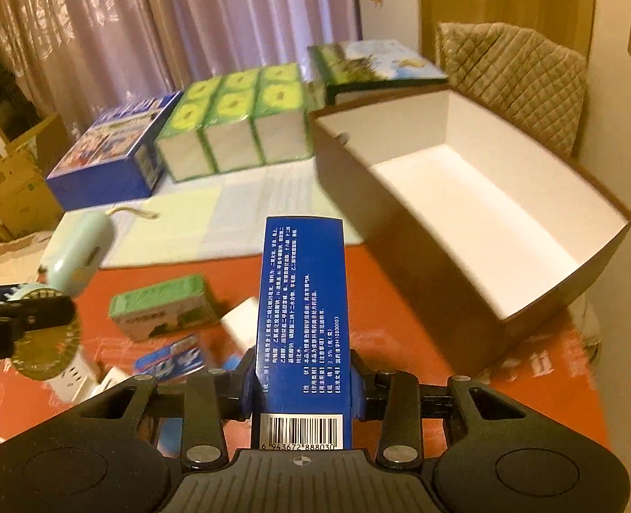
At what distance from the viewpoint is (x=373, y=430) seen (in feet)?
0.821

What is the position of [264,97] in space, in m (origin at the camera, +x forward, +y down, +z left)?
(0.508, -0.263, 0.081)

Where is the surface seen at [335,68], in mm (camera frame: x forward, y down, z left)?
(490, -308, -36)

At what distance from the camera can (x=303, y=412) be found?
4.10 inches

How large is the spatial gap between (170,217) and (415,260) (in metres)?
0.371

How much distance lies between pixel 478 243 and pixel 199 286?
323mm

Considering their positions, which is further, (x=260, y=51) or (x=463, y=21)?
(x=260, y=51)

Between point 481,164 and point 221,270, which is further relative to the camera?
point 481,164

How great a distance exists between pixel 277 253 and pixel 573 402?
0.319m

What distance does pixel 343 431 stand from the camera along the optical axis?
0.332ft

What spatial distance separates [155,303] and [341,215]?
0.826 feet

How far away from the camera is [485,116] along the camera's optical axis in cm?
40.5

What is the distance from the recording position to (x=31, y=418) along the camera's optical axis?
27.0 cm

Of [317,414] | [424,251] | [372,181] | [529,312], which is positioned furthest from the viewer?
[372,181]

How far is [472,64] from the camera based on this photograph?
0.569m

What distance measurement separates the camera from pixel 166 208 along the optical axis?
49.6 centimetres

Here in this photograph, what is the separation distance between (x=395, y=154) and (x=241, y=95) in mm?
283

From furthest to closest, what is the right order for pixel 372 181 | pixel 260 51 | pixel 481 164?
pixel 260 51 → pixel 481 164 → pixel 372 181

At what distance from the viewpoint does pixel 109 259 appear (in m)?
0.435

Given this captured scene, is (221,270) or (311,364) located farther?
(221,270)

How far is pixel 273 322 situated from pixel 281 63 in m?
1.499

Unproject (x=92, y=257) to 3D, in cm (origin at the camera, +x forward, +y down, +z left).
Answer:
(17.6, -0.1, 13.8)

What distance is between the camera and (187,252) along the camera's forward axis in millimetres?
424
